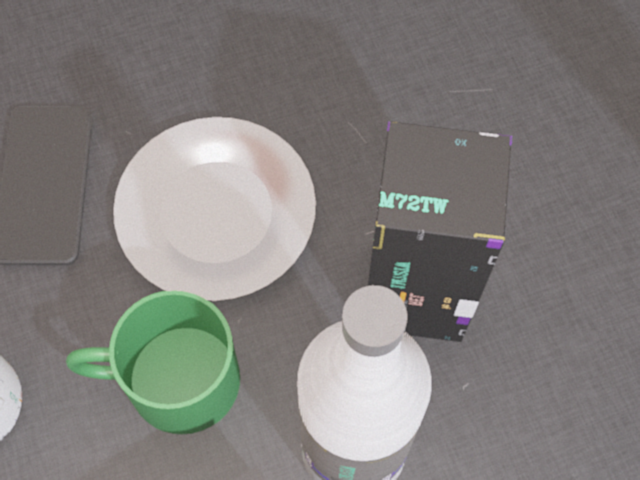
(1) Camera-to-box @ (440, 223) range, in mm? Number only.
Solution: 614
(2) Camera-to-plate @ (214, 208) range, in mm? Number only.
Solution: 831
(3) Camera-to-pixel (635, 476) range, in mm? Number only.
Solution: 753
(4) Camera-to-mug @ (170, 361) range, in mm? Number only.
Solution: 782
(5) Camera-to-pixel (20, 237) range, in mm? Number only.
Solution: 817
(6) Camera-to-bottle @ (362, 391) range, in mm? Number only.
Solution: 540
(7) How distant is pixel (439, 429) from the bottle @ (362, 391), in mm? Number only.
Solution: 243
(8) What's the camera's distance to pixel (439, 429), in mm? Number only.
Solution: 766
